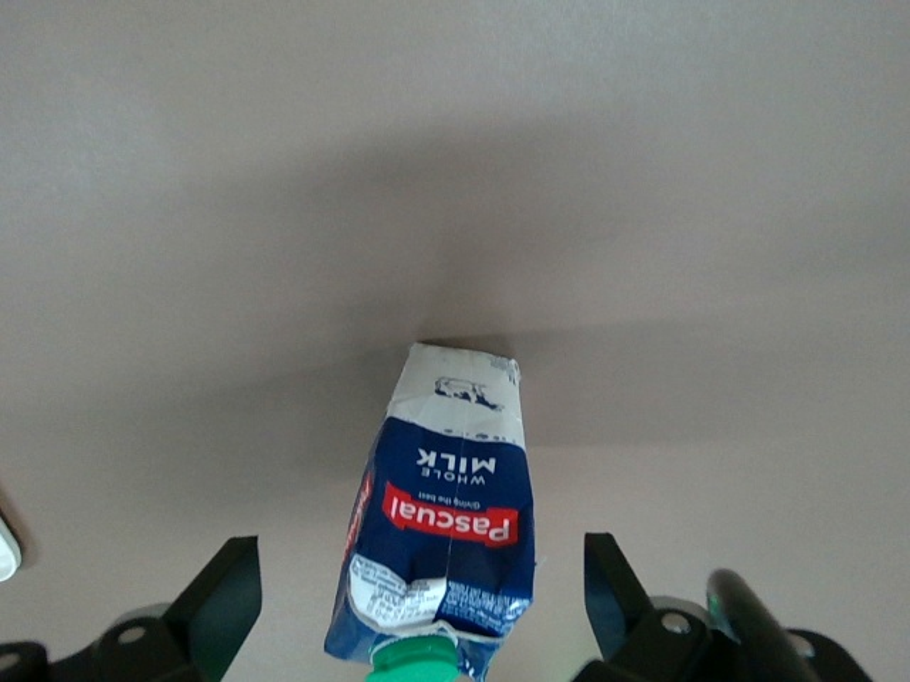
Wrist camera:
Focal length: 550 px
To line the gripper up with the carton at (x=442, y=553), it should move 5 mm right and 21 mm down.
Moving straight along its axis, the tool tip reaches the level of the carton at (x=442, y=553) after 33 mm.
